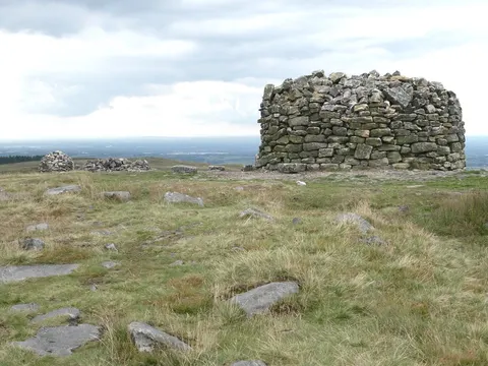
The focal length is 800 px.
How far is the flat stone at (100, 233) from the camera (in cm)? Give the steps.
Endpoints: (90, 232), (112, 232)
Real span ≈ 28.9 cm
Span in the image = 112 - 90 = 22 px
Depth = focal length × real span / span in the image = 800 × 28.9 / 22 = 1050.9 cm
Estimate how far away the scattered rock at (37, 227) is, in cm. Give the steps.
Endpoints: (26, 229), (48, 225)
Real span ≈ 32.2 cm
Span in the image = √((48 - 26)² + (229 - 225)²) = 22 px
Depth = focal length × real span / span in the image = 800 × 32.2 / 22 = 1170.9 cm
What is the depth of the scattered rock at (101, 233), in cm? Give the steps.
Endpoints: (90, 232), (112, 232)
Real span ≈ 28.9 cm
Span in the image = 112 - 90 = 22 px
Depth = focal length × real span / span in the image = 800 × 28.9 / 22 = 1050.9 cm
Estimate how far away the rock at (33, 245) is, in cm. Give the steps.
Endpoints: (20, 244), (44, 242)
Real span ≈ 30.6 cm
Span in the image = √((44 - 20)² + (244 - 242)²) = 24 px
Depth = focal length × real span / span in the image = 800 × 30.6 / 24 = 1020.0 cm
